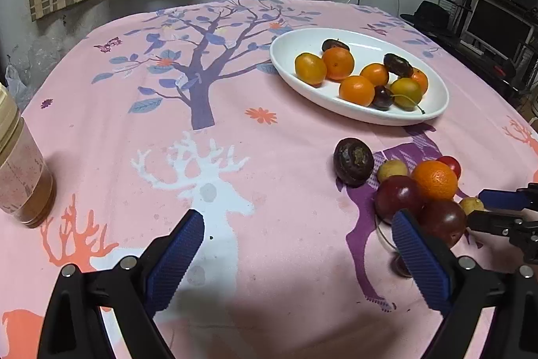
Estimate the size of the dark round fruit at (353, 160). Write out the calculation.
Real size ~ 4.0 cm
Endpoints: (353, 138), (353, 186)
Size in the image = 186 - 138 = 48 px
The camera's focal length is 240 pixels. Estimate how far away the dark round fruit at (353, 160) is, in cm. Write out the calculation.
Distance = focal length * real size / size in the image = 240 * 4.0 / 48 = 20.0 cm
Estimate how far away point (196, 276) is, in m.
0.131
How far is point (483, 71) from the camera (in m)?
0.809
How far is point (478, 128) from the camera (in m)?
0.285
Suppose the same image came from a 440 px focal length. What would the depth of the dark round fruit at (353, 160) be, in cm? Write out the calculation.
Distance = focal length * real size / size in the image = 440 * 4.0 / 48 = 36.7 cm
